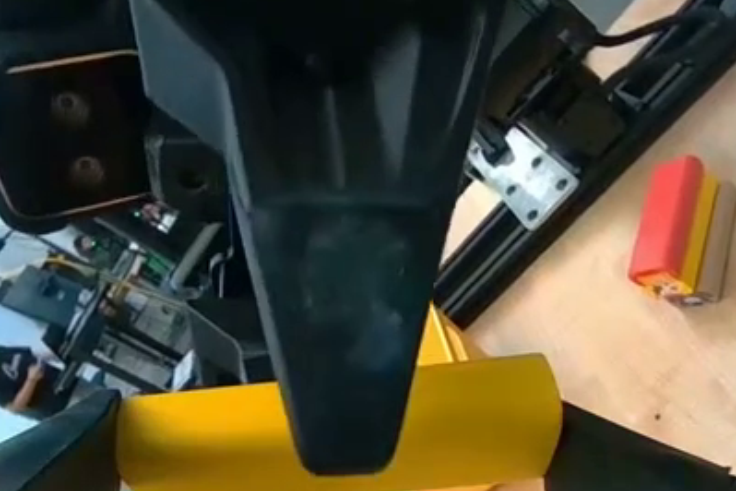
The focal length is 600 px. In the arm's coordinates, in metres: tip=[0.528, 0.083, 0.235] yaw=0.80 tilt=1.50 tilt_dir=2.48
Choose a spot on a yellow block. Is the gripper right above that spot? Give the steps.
Yellow block: at (471, 431)
Where the gripper would land: (346, 429)
Gap right in the picture ≈ 0.015 m
Gap up in the picture ≈ -0.005 m
Picture right, in the arm's axes = (cos(yaw), sin(yaw)) = (cos(0.80), sin(0.80)) = (0.697, 0.717)
Picture up, in the arm's axes = (-sin(yaw), cos(yaw)) = (-0.717, 0.697)
Move = gap right × picture right + gap up × picture up = 0.015 × (0.697, 0.717) + (-0.005) × (-0.717, 0.697) = (0.014, 0.007) m
Target = tip + move = (0.528, 0.083) + (0.014, 0.007) = (0.542, 0.090) m
Distance to move = √(0.014² + 0.007²) = 0.016 m
Lined up (within 0.02 m)? 0.016 < 0.02, so yes
